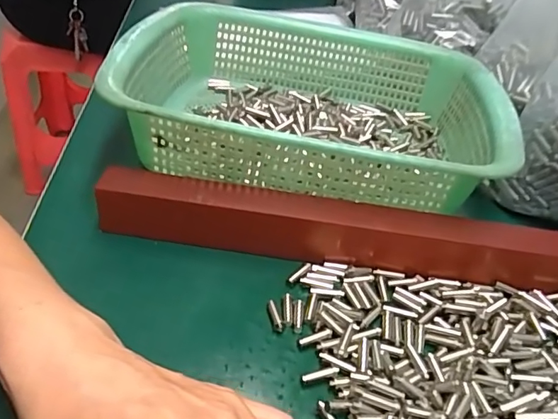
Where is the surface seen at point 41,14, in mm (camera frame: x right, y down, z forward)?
(-555, -454, 1164)

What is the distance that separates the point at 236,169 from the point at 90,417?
202 mm

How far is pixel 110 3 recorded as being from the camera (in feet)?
3.654

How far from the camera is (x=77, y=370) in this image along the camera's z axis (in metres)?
0.189

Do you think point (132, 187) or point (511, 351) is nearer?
point (511, 351)

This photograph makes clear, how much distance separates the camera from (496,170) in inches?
12.21

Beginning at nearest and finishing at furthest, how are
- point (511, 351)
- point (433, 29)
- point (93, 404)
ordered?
point (93, 404)
point (511, 351)
point (433, 29)

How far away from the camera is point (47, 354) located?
0.638 feet

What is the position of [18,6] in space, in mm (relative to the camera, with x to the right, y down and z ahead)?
(-611, -475, 1171)

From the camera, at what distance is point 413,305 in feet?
1.023

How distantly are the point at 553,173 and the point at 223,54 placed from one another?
1.028ft

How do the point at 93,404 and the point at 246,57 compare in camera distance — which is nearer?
the point at 93,404

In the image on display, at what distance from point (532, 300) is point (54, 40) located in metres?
1.233

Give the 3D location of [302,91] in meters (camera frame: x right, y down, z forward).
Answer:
(0.024, -0.119, 0.502)

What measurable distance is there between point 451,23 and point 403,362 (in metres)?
0.374

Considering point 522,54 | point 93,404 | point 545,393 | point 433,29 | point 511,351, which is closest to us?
point 93,404

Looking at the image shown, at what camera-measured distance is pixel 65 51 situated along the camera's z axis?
1.233 meters

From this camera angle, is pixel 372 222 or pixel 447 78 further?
pixel 447 78

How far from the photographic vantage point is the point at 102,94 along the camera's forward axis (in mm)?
317

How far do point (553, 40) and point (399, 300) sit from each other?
282 millimetres

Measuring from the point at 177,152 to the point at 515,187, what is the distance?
261mm

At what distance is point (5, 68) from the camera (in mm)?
1306

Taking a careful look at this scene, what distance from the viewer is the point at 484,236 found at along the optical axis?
1.044ft
